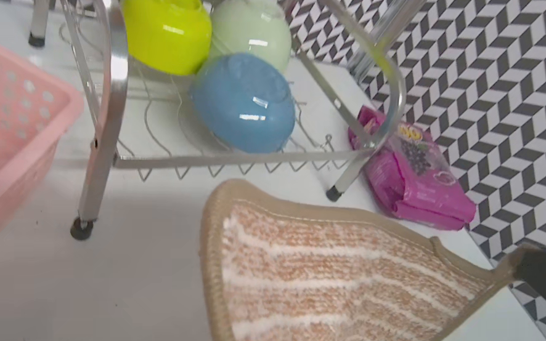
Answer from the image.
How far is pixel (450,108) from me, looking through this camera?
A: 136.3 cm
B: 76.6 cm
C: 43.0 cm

B

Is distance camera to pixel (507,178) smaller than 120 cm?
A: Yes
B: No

A

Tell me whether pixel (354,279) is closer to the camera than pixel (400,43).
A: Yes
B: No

A

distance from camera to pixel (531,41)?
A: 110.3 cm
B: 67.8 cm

B

